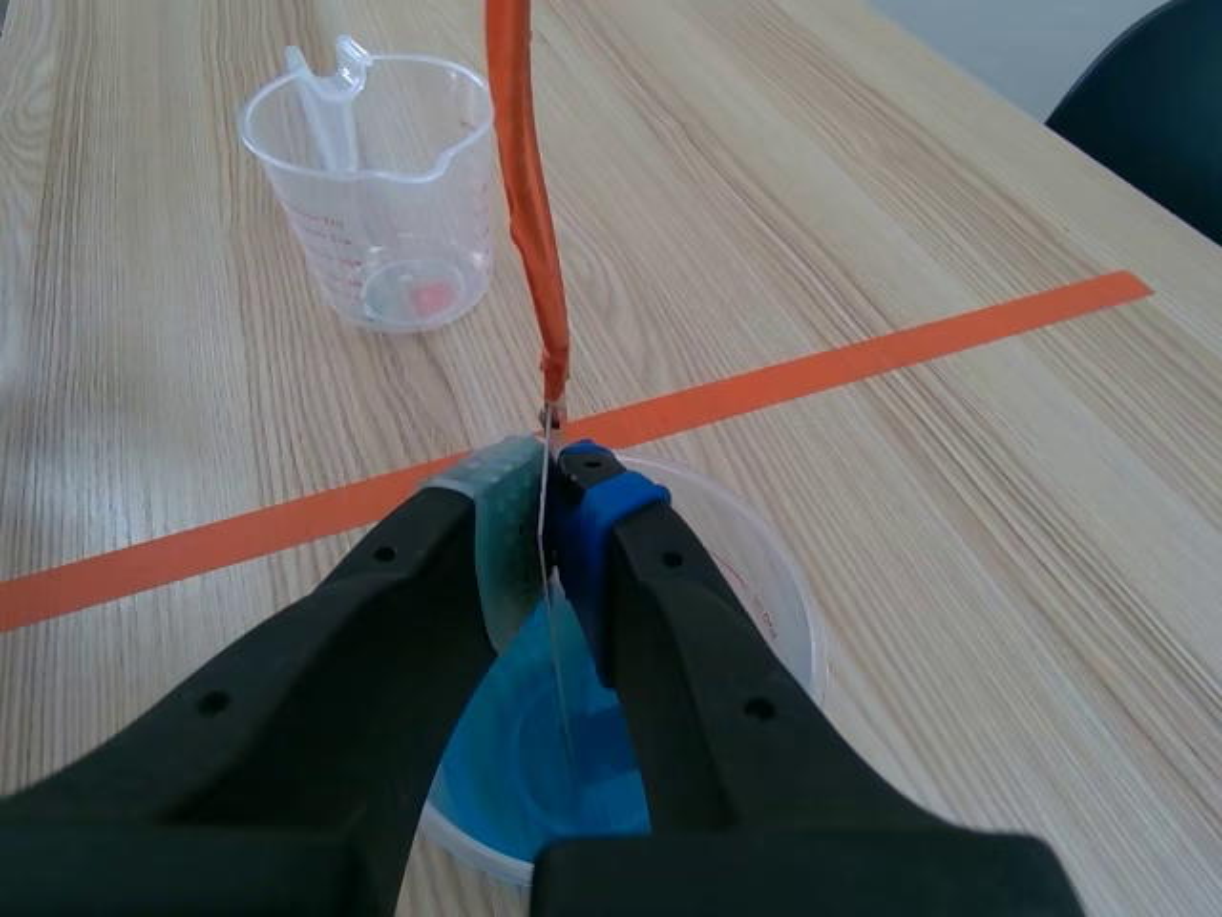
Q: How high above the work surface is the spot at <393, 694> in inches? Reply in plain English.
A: It's 5.7 in up.
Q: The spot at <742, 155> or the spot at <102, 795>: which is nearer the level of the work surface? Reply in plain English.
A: The spot at <742, 155> is lower.
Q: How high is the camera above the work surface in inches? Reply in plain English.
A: The camera is at 9.0 in.
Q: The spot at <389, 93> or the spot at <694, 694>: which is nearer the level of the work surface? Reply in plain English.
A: It's the spot at <389, 93>.
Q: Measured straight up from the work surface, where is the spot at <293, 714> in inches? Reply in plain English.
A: It's 6.4 in up.
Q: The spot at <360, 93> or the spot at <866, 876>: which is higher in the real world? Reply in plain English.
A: It's the spot at <866, 876>.
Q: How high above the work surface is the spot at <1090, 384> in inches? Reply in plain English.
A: Its height is 0.0 in.
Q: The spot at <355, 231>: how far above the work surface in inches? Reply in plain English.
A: Its height is 2.4 in.
